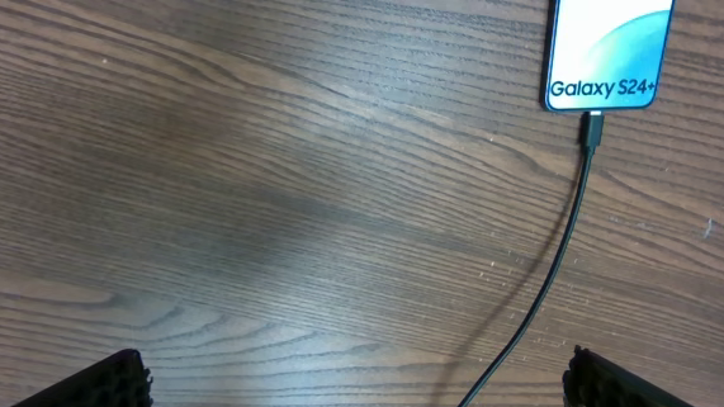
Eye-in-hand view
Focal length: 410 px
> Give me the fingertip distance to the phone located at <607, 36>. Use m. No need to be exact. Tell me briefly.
From the end effector fingertips to the phone located at <607, 36> it is 0.27 m.
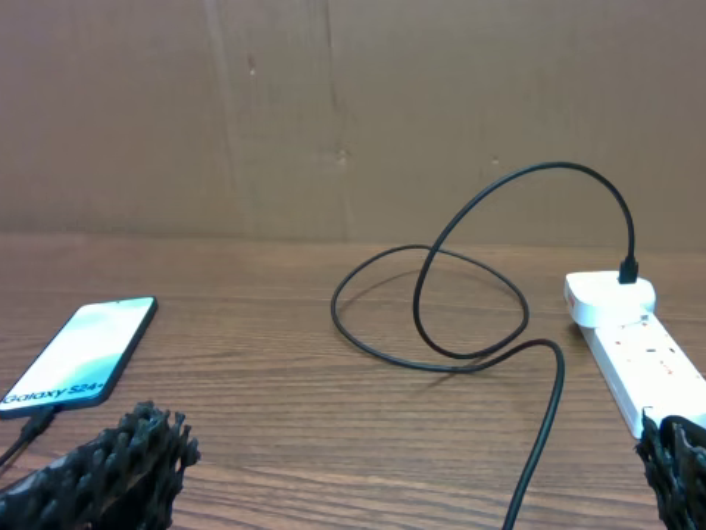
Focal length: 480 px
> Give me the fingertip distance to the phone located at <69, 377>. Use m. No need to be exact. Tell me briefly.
From the end effector fingertips to the phone located at <69, 377> it is 0.41 m.
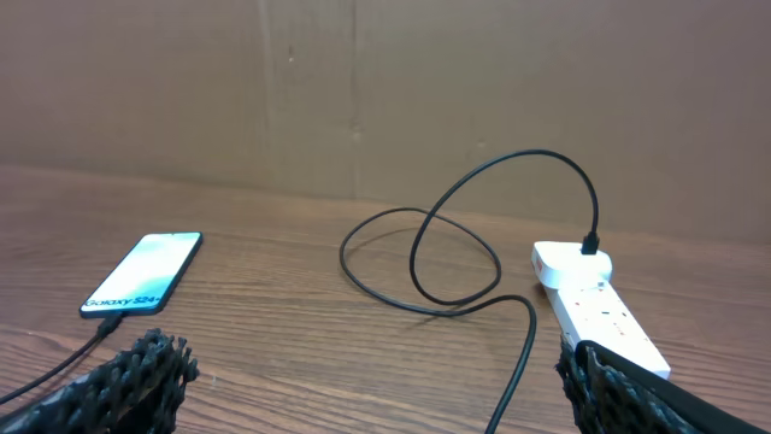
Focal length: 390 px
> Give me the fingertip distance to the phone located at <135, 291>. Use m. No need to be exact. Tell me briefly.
From the end effector fingertips to the phone located at <135, 291> it is 0.40 m.
